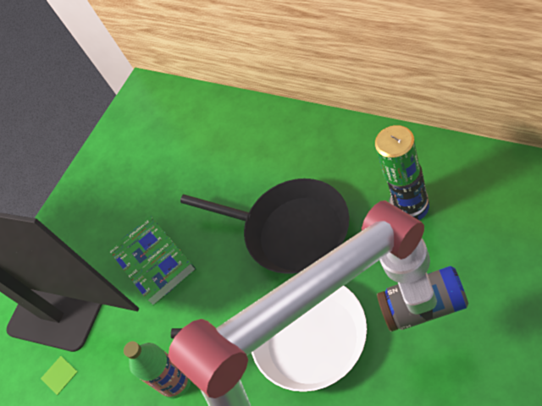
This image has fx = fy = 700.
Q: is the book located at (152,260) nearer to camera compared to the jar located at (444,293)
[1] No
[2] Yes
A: 1
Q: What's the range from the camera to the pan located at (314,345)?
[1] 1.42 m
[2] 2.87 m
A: 1
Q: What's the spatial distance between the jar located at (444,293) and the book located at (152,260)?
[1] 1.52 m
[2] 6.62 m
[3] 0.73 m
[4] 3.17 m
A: 3
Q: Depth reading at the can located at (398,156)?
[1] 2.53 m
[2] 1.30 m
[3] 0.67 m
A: 2
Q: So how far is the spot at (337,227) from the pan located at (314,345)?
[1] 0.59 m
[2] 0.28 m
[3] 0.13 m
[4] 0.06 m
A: 2
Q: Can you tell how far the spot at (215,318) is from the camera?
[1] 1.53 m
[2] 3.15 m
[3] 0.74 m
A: 1
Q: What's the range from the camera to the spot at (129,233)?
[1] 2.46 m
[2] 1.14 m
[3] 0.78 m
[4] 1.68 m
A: 4
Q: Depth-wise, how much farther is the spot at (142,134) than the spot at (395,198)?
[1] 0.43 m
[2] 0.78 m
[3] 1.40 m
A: 1
